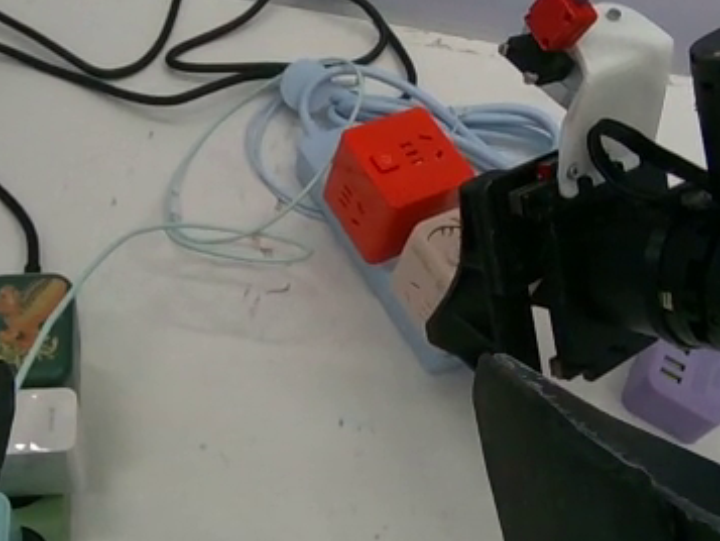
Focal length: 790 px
If the purple power strip and the red cube socket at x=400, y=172 were packed in a box in reverse order from how the photo shows them, which side would the red cube socket be on, left or right? -> Right
Would light from a torch held at the purple power strip have to travel left or right across the picture to reach the red cube socket? -> Left
